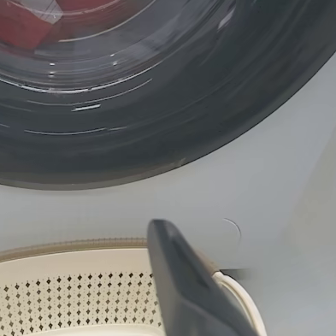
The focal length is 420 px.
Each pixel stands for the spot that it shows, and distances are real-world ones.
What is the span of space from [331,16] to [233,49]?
0.237ft

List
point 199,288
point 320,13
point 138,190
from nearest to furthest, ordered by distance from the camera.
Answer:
point 199,288 < point 320,13 < point 138,190

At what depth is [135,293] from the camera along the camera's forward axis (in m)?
0.504

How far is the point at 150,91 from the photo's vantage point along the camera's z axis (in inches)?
14.75

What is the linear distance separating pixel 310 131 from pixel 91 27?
24.8 cm

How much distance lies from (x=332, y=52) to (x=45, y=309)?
1.264 feet

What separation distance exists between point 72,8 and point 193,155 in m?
0.189

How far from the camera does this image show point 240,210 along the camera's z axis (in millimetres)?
531

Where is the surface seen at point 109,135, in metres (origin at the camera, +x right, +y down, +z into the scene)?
(-0.051, -0.028, 0.372)

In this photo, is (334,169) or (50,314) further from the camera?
(334,169)

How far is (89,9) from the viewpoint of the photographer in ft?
1.348

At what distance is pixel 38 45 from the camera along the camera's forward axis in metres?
0.399

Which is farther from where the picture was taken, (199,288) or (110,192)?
(110,192)

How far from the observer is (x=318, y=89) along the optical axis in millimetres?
438

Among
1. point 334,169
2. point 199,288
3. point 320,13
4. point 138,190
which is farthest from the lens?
point 334,169

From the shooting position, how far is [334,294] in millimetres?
655

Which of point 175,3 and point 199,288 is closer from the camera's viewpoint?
point 199,288

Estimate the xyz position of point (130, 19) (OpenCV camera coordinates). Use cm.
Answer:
(-3.6, -14.4, 40.8)

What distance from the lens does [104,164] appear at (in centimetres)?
38.1

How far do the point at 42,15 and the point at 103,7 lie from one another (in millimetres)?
61

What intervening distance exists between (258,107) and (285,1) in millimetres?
86

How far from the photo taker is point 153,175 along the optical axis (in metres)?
0.398

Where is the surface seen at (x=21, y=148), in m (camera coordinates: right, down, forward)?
(-0.127, -0.016, 0.356)
